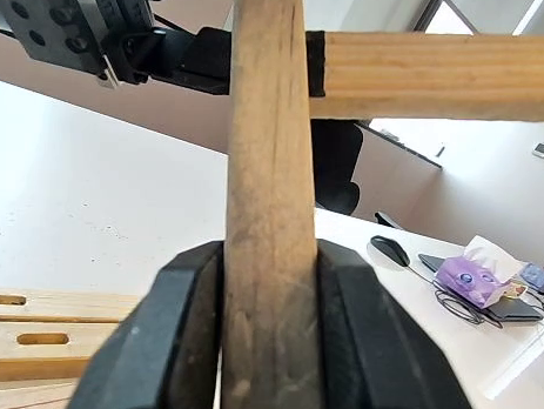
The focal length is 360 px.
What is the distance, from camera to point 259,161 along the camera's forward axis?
0.323ft

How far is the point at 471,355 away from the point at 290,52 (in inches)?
23.93

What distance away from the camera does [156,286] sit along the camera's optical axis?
0.074m

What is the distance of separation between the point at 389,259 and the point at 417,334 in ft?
2.512

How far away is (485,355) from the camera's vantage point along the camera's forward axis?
570 mm

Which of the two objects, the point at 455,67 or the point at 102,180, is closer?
the point at 455,67

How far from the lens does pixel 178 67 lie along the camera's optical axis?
14.6 cm

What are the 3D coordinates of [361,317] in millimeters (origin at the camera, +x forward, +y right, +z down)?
(64, 17, 21)

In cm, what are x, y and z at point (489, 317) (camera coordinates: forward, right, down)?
(73.4, 46.2, 24.1)

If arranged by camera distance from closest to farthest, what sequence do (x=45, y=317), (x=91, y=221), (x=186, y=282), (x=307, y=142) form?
(x=186, y=282), (x=307, y=142), (x=45, y=317), (x=91, y=221)

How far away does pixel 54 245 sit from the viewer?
358 mm

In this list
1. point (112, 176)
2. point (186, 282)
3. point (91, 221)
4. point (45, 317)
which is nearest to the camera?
point (186, 282)

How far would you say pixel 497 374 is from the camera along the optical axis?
533 millimetres

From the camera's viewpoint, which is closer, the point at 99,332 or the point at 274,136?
the point at 274,136

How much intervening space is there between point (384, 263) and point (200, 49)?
67.8 centimetres

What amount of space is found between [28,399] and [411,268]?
0.746m

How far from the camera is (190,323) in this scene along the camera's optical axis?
6.8cm

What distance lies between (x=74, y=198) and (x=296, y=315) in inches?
17.25

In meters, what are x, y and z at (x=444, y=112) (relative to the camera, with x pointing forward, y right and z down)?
(0.121, 0.058, -0.031)

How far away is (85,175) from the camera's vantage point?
19.85 inches

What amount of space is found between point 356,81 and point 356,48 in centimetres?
1.4

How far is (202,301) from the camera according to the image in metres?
0.076

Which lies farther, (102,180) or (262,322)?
(102,180)
